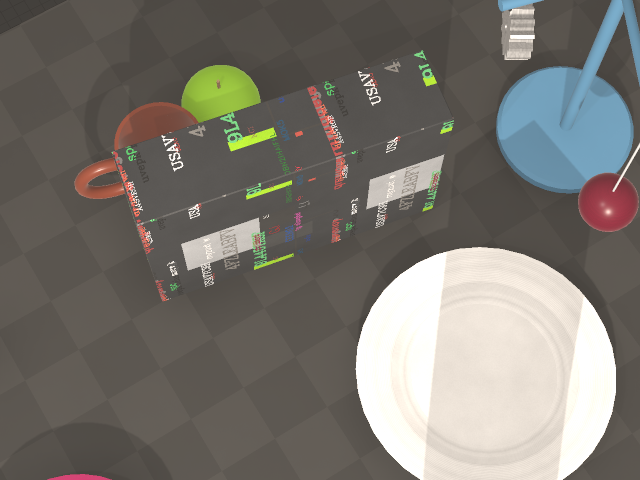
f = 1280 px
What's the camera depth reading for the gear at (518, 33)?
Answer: around 80.8 cm
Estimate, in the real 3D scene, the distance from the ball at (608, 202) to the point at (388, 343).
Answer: around 19.9 cm
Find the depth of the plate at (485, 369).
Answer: around 96.2 cm
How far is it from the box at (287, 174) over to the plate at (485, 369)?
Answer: around 23.2 cm
